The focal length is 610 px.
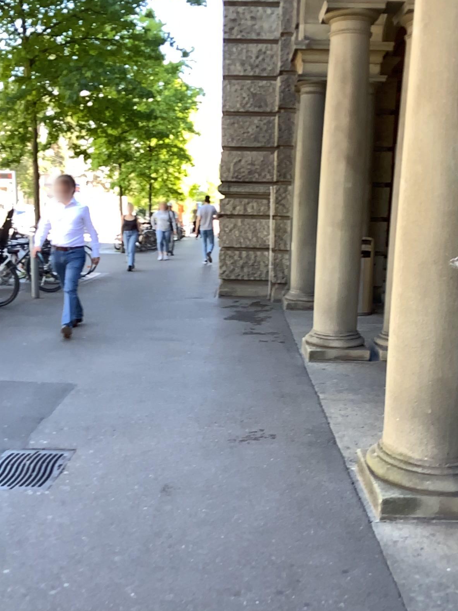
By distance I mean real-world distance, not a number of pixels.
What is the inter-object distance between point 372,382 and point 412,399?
2.11 m

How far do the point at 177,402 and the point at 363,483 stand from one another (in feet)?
6.24

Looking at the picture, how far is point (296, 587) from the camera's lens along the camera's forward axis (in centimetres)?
226

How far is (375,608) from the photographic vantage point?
6.99 ft

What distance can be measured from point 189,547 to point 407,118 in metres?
2.09

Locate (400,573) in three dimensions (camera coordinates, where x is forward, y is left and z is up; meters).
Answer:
(2.33, -0.67, -1.05)

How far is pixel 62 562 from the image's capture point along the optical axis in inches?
97.0

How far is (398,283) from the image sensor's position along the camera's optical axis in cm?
276

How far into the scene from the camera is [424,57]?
2.60m

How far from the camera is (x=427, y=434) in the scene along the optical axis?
2.81 metres

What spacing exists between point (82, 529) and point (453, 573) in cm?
158

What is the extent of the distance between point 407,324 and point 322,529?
1.00 metres

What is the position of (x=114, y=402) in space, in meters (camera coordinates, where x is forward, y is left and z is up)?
(4.55, 0.86, -0.73)

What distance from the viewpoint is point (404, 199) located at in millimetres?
2708

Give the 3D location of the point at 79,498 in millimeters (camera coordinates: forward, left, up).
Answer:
(3034, 747, -963)

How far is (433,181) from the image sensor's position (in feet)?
8.77

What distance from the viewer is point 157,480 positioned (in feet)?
10.6
